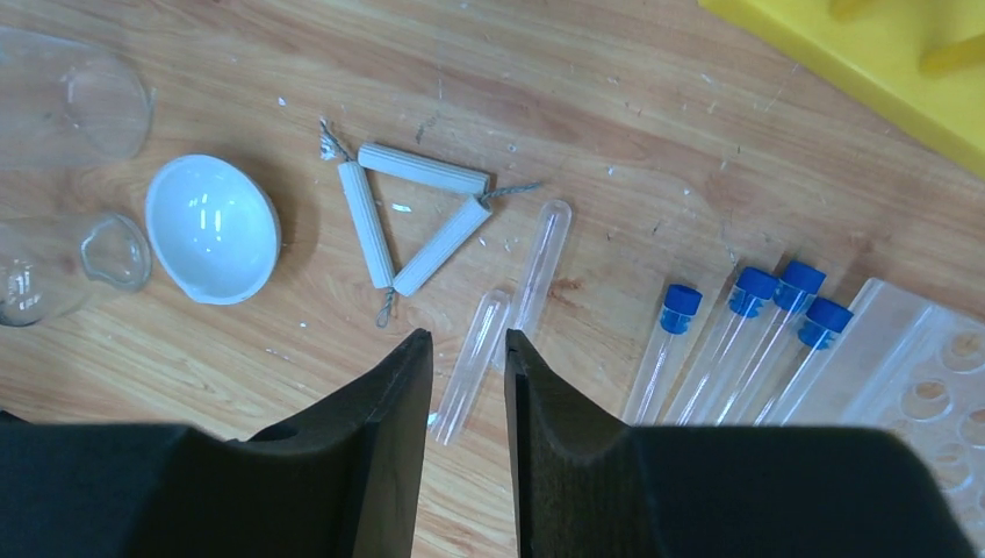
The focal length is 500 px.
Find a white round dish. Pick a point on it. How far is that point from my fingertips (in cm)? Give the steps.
Where the fingertips would meet: pixel (467, 342), depth ≈ 14.9 cm
White round dish: pixel (214, 227), depth ≈ 21.9 cm
Ahead = object depth - fingertip depth = 21.9 - 14.9 = 7.0 cm
Right of the fingertips ≈ -11.5 cm
Down from the fingertips ≈ -4.1 cm
Distance = √(ahead² + right² + down²) = √(7.0² + (-11.5)² + (-4.1)²) = 14.1 cm
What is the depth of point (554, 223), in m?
0.20
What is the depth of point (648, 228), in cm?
19.5
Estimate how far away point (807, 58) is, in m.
0.17
